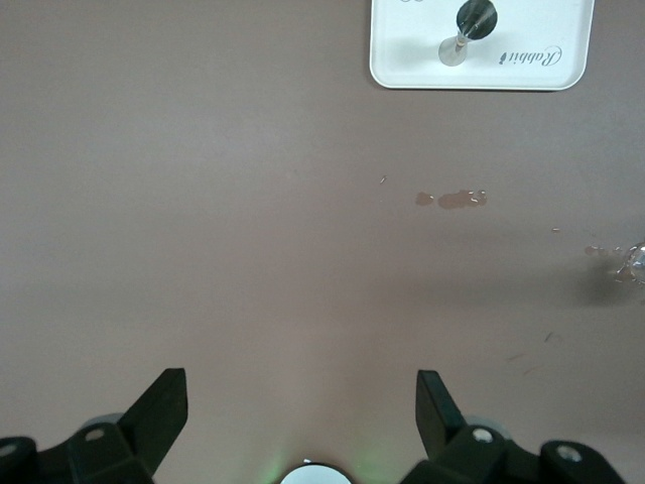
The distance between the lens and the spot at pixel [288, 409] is 684mm.
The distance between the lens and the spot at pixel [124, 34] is 589mm.
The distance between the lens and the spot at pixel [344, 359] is 662mm.
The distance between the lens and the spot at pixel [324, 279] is 639mm.
